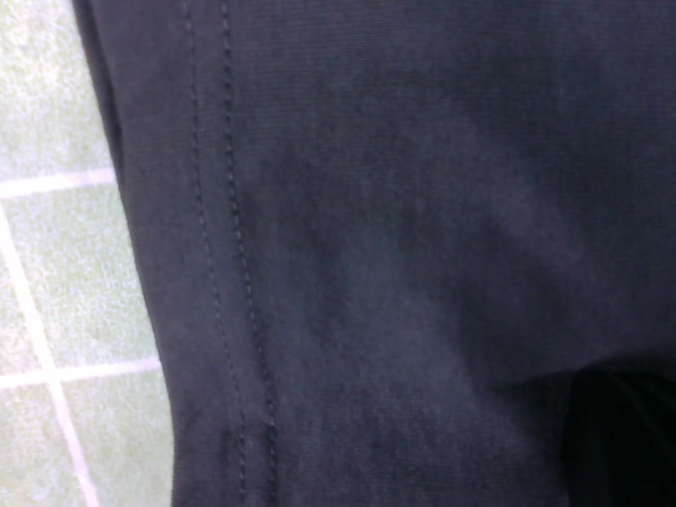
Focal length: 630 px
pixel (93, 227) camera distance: 12.3 cm
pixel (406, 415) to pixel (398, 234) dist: 3.4 cm
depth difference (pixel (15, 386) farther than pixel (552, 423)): 2.1 cm
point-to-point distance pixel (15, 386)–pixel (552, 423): 10.7 cm
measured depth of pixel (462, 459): 11.5 cm
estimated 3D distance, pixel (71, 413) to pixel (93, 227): 4.2 cm
